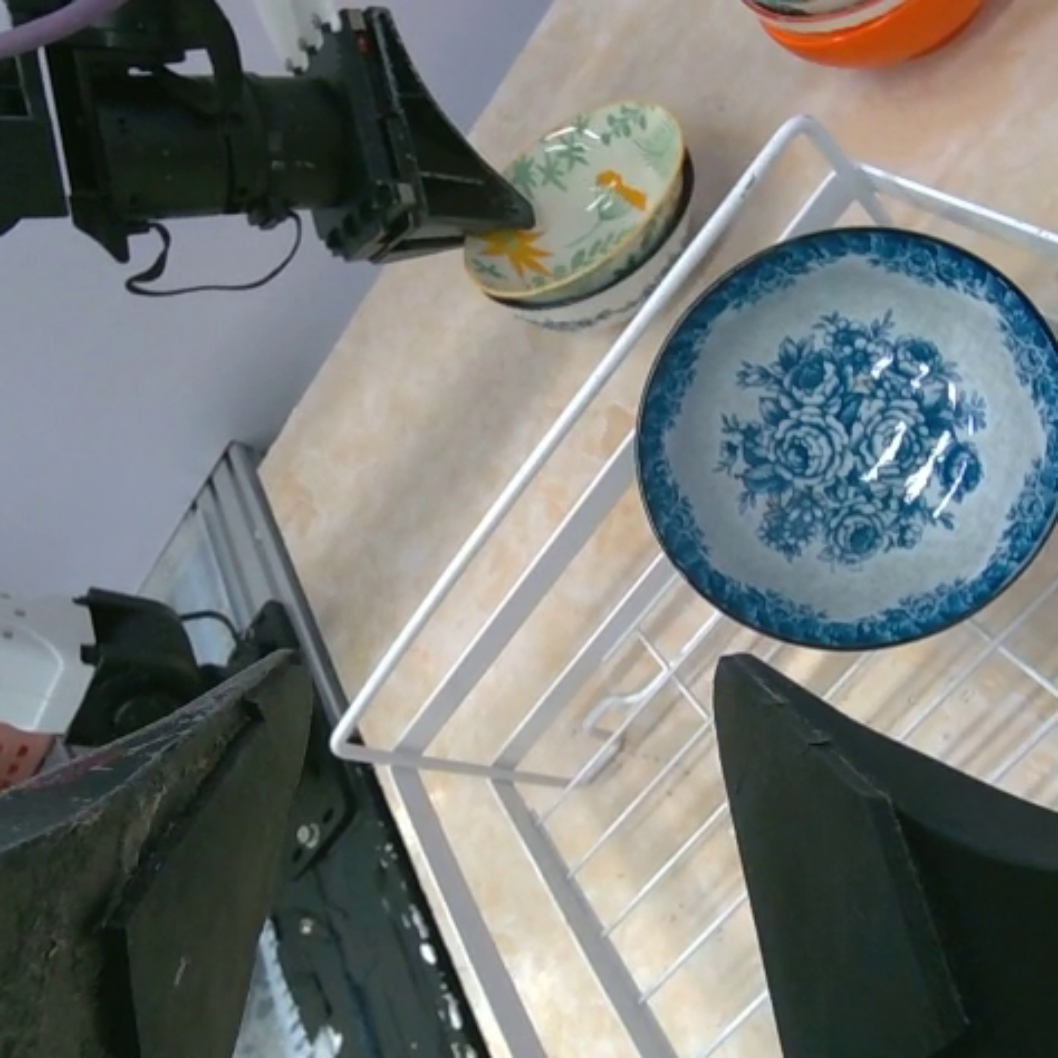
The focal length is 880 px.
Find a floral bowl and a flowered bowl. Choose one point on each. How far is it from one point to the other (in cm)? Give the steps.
Floral bowl: at (855, 436), depth ≈ 28.5 cm
Flowered bowl: at (608, 306), depth ≈ 44.4 cm
Gap across the image ≈ 10.9 cm
Depth gap = 44.4 − 28.5 = 15.9 cm
Straight-line distance = √(gap across the image² + depth gap²) = √(10.9² + 15.9²) = 19.3 cm
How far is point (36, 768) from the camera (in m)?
0.865
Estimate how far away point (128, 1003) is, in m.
0.080
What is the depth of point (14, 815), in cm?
7.9
